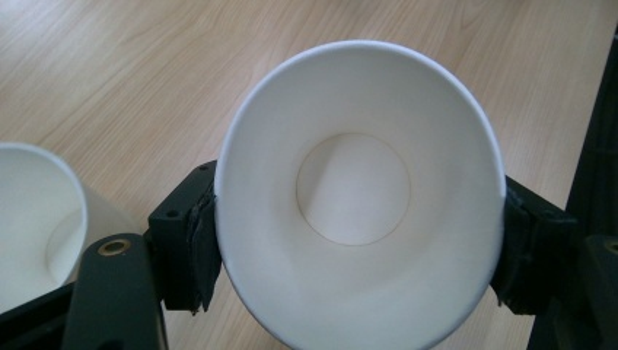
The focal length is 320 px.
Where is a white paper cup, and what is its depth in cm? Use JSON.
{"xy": [359, 180], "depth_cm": 12.7}
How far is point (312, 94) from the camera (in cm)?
9.4
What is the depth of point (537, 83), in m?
0.265
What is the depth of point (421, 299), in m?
0.085
